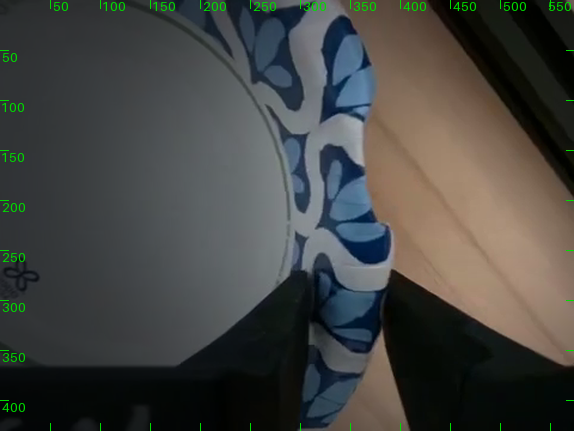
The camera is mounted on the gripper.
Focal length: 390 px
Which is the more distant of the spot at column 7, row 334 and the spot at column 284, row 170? spot at column 7, row 334
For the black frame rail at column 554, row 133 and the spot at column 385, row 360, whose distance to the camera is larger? spot at column 385, row 360
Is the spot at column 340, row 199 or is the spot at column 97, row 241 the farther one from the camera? spot at column 97, row 241
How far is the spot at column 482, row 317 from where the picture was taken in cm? 13.6
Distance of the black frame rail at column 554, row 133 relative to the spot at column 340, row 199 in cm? 7.5
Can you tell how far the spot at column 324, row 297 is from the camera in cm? 10.3
